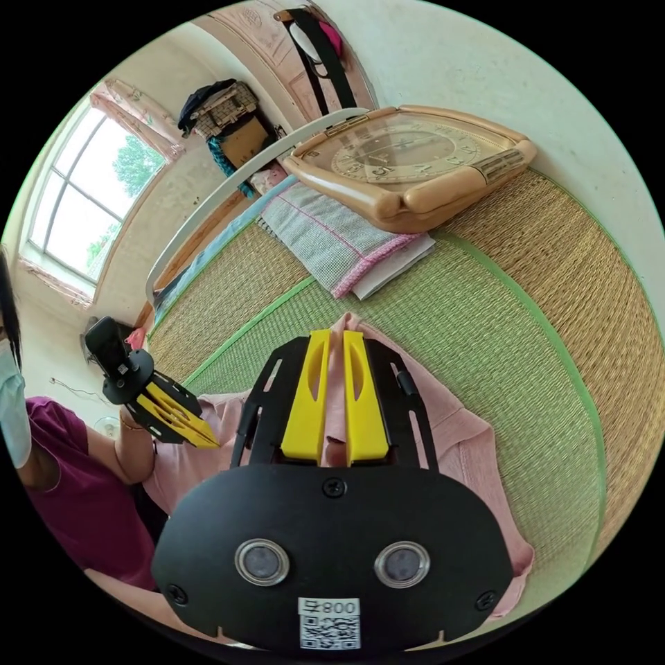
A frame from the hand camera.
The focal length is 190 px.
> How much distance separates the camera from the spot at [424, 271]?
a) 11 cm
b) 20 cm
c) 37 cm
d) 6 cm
b) 20 cm
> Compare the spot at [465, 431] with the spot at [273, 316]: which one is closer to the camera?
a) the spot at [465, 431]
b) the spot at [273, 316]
a) the spot at [465, 431]
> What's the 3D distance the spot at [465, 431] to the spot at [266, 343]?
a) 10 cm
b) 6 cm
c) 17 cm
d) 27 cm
d) 27 cm
